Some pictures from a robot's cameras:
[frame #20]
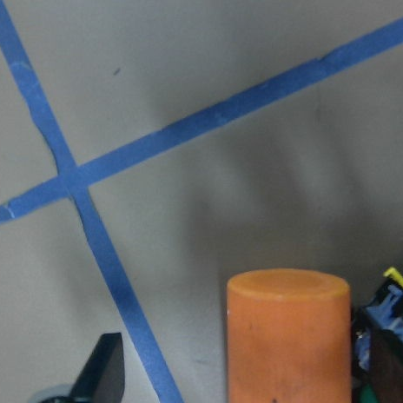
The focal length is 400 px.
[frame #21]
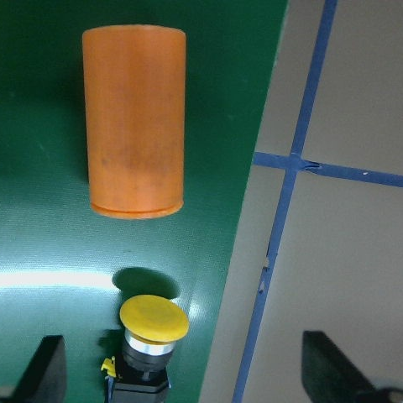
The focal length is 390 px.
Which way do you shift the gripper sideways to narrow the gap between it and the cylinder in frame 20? right
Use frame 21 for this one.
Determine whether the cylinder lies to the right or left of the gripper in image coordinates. left
